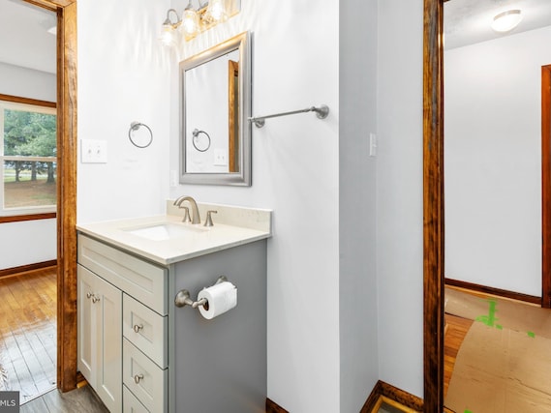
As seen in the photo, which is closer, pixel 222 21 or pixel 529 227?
pixel 222 21

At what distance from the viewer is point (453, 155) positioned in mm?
2655

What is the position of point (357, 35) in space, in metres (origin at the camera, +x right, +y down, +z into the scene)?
(0.36, -0.75, 1.31)

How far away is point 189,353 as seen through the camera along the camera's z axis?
1.05 meters

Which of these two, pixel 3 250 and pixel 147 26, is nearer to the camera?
pixel 147 26

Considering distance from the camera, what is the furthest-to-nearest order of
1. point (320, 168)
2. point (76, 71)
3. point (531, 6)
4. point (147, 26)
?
point (531, 6)
point (147, 26)
point (76, 71)
point (320, 168)

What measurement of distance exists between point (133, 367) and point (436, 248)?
54.2 inches

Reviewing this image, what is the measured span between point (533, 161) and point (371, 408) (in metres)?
2.41

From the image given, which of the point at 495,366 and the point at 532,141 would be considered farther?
the point at 532,141

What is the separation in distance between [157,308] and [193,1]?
1757 millimetres

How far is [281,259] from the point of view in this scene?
1359mm

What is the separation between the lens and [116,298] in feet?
4.07

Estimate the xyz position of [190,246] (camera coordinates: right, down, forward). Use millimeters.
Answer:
(-324, 150, 1108)

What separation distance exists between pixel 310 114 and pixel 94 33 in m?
1.32

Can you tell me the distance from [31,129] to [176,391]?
377 cm

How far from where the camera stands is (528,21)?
2.39 metres

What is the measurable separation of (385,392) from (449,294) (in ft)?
4.85

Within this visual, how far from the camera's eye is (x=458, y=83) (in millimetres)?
2543

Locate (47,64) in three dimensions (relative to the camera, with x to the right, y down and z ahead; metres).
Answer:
(-2.53, -1.58, 3.18)

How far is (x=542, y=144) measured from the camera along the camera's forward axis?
98.5 inches

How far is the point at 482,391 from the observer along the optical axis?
5.14 feet

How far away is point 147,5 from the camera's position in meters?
1.81

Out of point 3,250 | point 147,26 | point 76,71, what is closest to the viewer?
point 76,71
